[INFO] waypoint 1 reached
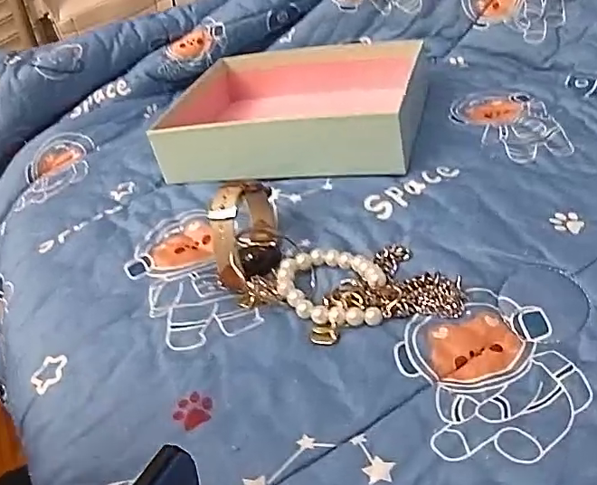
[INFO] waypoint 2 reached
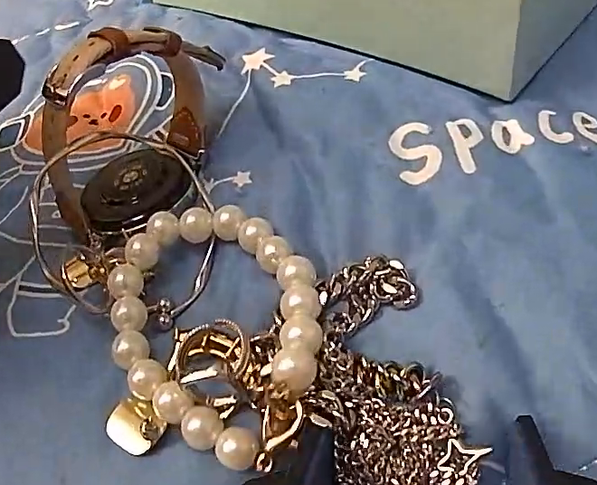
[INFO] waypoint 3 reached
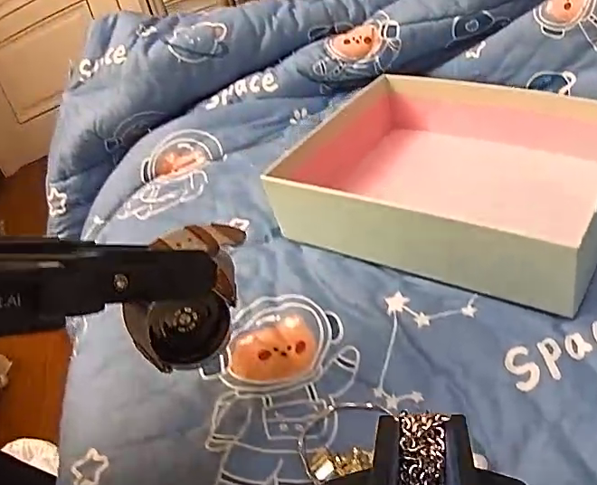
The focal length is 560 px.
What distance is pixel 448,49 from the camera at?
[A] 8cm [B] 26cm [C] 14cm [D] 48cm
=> D
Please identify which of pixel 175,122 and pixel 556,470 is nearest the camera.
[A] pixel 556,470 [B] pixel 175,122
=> A
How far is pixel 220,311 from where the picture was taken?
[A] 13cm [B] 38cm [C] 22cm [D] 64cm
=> C
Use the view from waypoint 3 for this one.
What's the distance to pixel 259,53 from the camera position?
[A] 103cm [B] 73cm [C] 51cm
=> C
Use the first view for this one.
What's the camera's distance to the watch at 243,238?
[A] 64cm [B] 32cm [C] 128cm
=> B
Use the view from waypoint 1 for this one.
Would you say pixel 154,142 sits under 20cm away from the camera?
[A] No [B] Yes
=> A
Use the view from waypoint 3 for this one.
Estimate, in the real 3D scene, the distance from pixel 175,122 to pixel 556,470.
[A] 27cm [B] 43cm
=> B
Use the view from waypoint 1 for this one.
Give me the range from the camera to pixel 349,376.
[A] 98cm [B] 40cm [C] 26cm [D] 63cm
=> C
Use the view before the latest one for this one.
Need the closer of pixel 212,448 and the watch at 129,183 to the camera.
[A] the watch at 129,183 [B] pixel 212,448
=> B
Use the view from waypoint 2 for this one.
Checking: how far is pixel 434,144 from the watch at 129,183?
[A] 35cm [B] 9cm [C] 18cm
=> B
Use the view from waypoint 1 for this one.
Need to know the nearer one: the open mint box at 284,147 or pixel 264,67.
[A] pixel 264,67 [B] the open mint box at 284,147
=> B
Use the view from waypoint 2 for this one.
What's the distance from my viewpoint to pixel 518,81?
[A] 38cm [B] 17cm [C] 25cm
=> B
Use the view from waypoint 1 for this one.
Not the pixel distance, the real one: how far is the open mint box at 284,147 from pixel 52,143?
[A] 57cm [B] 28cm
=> B
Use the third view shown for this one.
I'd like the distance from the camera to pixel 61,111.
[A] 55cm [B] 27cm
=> A
